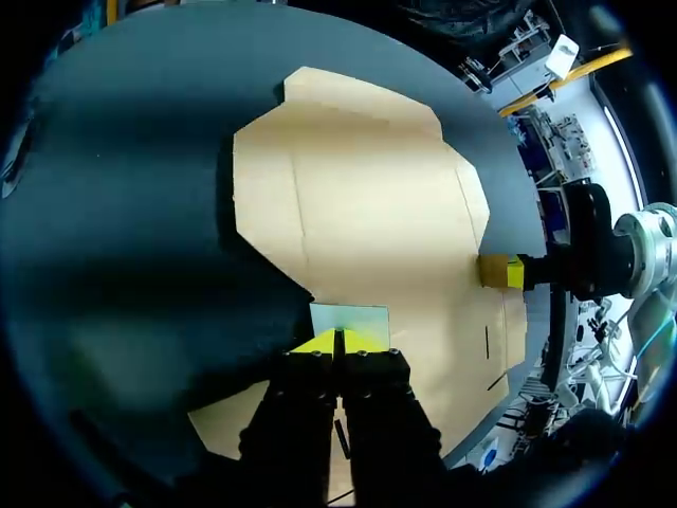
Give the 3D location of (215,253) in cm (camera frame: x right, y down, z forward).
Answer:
(-6.6, 0.3, 10.5)

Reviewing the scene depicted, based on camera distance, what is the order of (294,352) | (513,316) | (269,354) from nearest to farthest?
1. (294,352)
2. (269,354)
3. (513,316)

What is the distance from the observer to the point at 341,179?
14.3 centimetres

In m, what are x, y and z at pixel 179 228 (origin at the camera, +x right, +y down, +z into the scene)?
(-0.087, -0.011, 0.097)

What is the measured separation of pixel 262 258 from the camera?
0.382 feet

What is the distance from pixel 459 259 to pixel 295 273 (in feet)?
0.506

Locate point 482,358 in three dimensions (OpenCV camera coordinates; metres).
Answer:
(0.161, 0.124, 0.193)

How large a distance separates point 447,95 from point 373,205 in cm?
30.4

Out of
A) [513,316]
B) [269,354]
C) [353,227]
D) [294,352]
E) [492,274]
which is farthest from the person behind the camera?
[513,316]

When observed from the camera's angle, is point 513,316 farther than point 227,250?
Yes

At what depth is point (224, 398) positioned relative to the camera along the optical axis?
0.090m

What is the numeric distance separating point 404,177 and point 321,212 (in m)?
0.084

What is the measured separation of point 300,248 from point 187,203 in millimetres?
71

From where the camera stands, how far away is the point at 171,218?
96mm

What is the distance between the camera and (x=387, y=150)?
0.170 meters

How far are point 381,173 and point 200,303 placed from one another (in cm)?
14.9

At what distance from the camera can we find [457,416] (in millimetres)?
163

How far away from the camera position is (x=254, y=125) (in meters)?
0.120

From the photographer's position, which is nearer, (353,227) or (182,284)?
(182,284)

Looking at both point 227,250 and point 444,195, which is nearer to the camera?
point 227,250

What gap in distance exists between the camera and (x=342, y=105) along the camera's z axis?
0.157 meters

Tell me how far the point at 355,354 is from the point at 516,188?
0.474 m

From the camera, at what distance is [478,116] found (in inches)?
12.95
